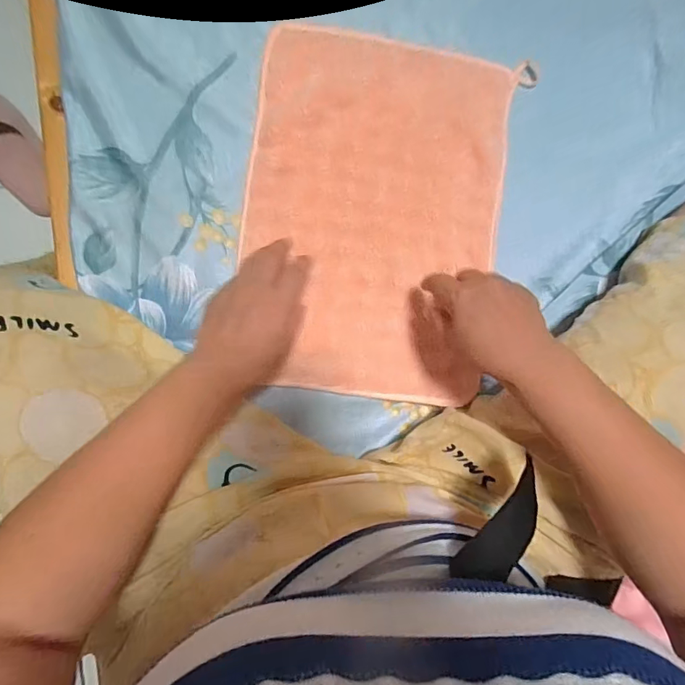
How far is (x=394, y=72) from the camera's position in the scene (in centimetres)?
48.3

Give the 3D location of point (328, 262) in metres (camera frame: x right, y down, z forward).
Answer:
(-0.015, -0.087, 0.488)

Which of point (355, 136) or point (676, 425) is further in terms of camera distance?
point (355, 136)

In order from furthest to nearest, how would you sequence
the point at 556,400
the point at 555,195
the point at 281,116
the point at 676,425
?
the point at 555,195, the point at 281,116, the point at 676,425, the point at 556,400

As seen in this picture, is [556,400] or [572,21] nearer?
[556,400]

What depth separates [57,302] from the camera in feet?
1.324

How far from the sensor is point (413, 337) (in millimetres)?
497

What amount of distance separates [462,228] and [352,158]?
144mm

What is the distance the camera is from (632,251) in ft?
1.686

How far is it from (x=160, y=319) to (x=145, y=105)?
226 millimetres

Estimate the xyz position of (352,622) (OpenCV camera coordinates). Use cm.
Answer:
(0.5, 12.7, 20.2)

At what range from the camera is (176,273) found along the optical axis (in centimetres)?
48.1

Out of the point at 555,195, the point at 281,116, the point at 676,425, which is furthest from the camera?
the point at 555,195

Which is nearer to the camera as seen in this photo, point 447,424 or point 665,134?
point 447,424

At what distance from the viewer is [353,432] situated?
20.00 inches

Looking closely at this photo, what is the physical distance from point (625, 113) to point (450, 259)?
0.271 meters

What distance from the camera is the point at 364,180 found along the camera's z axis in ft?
1.603

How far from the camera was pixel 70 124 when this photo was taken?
0.472 metres

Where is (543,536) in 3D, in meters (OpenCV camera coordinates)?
(0.169, 0.163, 0.377)

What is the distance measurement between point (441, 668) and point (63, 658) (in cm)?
20.2

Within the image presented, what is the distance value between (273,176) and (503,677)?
0.453m

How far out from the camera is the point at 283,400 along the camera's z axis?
504mm

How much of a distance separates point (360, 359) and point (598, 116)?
39.5 centimetres
